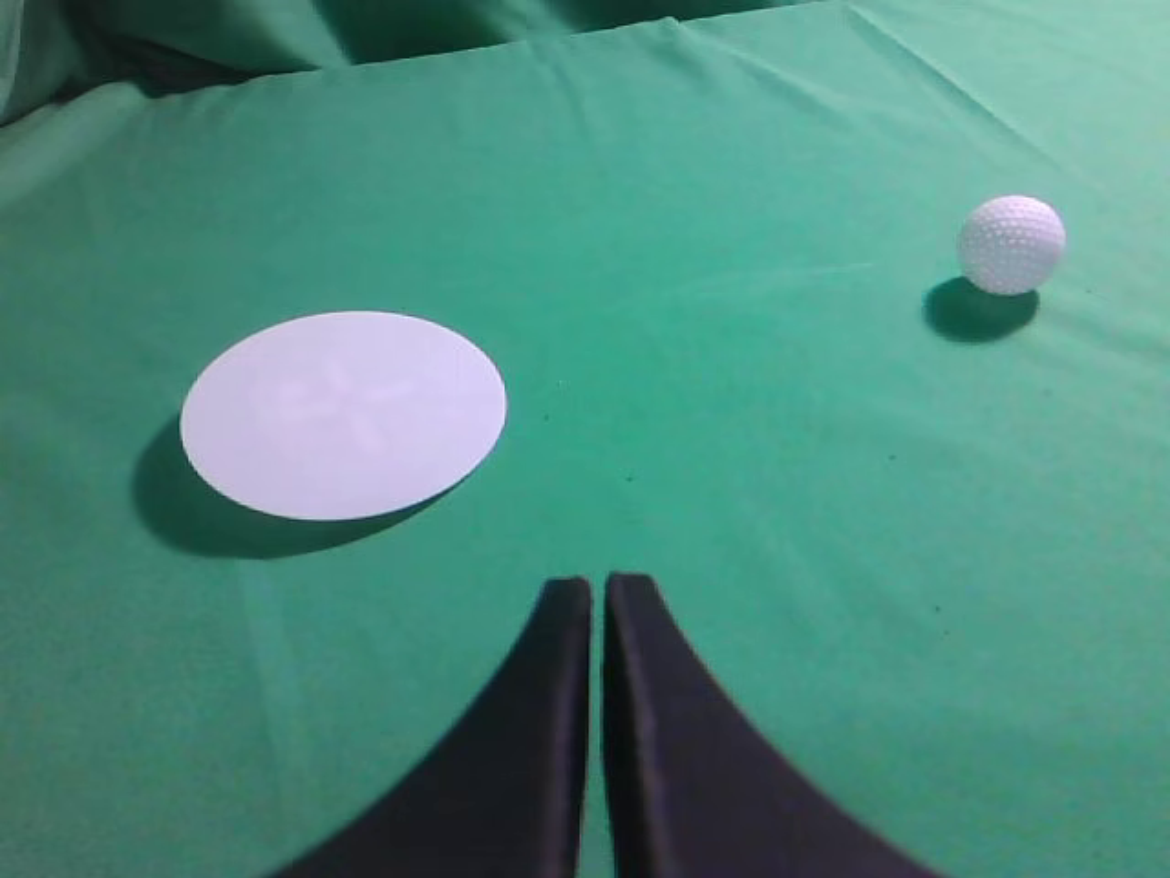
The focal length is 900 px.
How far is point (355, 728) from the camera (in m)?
0.247
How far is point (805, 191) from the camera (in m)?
0.461
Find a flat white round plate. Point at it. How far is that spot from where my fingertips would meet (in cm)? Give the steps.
Where the fingertips would meet: pixel (601, 645), depth ≈ 12.0 cm
Flat white round plate: pixel (344, 414), depth ≈ 33.9 cm
Ahead = object depth − fingertip depth = 33.9 − 12.0 = 21.9 cm
Right of the fingertips ≈ -9.2 cm
Down from the fingertips ≈ -3.0 cm
Total distance = √(ahead² + right² + down²) = √(21.9² + (-9.2)² + (-3.0)²) = 23.9 cm
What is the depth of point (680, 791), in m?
0.071
